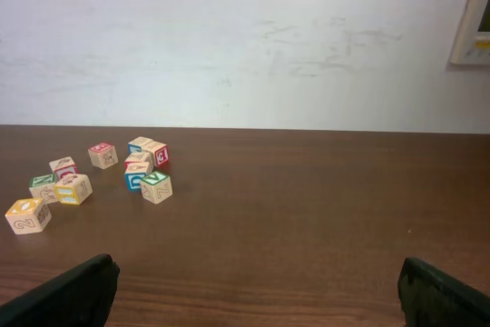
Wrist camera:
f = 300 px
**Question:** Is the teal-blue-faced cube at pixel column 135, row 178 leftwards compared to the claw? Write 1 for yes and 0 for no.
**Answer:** 1

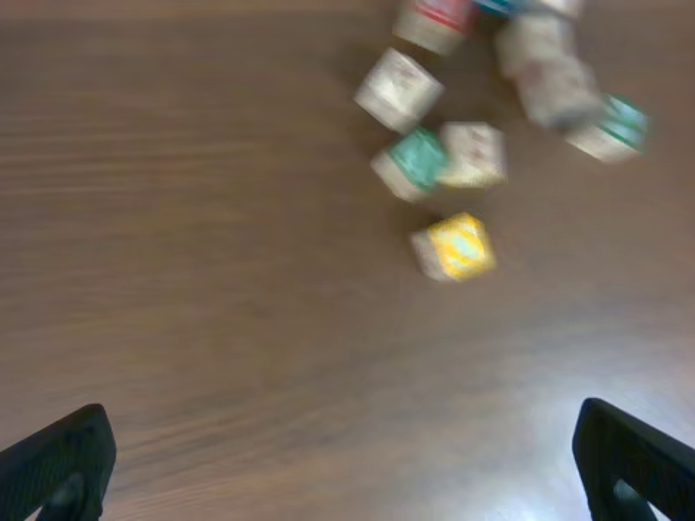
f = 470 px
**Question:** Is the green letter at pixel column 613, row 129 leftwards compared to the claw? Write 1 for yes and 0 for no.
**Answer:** 0

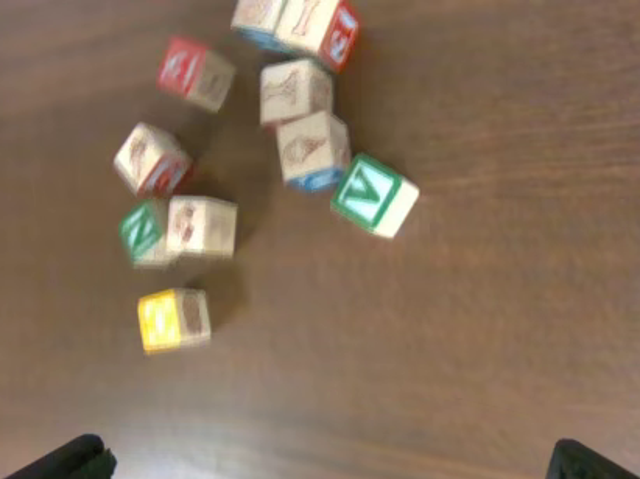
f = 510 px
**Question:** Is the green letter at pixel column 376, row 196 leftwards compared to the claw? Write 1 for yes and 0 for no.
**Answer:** 0

